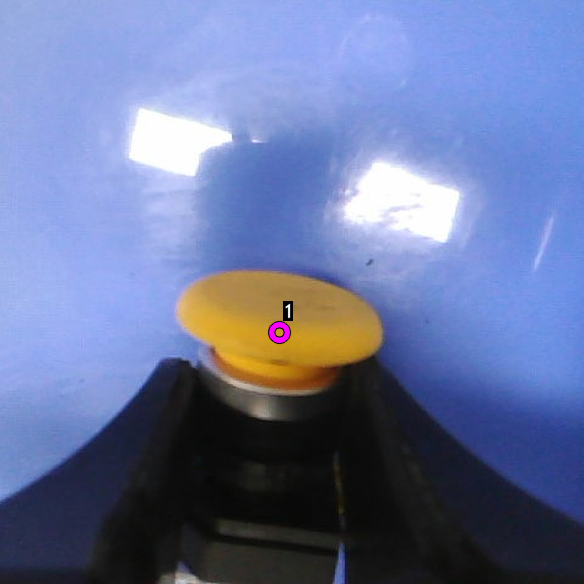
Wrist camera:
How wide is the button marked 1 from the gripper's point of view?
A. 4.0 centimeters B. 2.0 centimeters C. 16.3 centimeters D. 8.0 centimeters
A.
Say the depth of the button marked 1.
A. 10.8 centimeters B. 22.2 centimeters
A.
